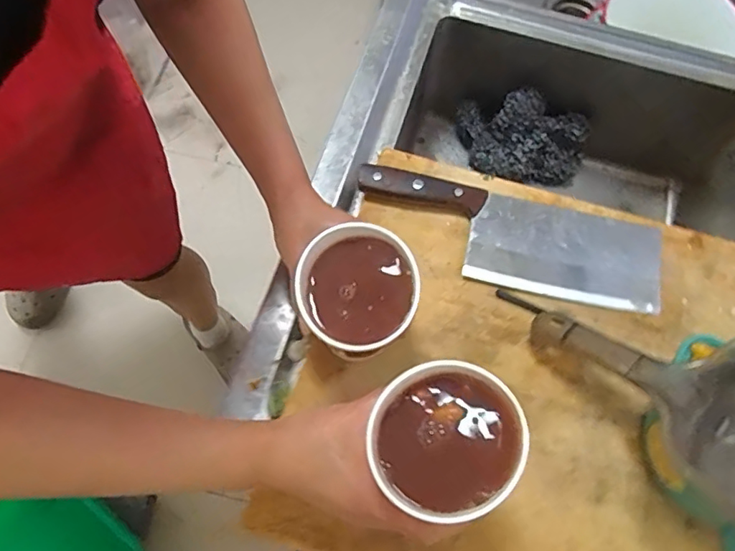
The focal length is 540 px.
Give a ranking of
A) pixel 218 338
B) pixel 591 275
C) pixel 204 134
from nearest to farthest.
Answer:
1. pixel 591 275
2. pixel 218 338
3. pixel 204 134

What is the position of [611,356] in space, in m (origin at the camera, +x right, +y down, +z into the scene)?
(0.194, 0.064, 0.432)

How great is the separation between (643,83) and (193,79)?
0.54 meters

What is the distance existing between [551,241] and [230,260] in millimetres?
1062

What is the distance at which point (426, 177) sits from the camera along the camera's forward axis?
0.54 meters

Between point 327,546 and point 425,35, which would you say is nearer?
point 327,546

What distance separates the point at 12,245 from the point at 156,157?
0.20 m

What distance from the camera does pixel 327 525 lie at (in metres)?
0.42

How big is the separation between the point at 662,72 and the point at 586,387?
0.42 metres

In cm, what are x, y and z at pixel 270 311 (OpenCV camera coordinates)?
(-9.2, 3.4, 51.5)

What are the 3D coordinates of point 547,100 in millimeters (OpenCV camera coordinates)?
(245, -239, 740)

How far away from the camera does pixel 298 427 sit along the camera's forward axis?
0.36 metres

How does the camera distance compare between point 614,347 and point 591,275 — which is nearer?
point 614,347

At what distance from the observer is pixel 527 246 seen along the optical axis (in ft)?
1.75

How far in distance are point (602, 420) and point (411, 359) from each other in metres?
0.17

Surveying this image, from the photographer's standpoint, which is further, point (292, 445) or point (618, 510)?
point (618, 510)

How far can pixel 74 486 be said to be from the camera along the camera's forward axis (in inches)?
12.54

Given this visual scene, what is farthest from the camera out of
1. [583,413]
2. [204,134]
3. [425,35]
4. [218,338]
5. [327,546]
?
[204,134]

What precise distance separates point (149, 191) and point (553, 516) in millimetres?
609

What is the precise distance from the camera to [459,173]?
0.56 metres

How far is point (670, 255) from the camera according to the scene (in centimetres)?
53.5

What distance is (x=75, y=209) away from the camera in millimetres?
683

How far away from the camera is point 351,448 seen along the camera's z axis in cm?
34.7
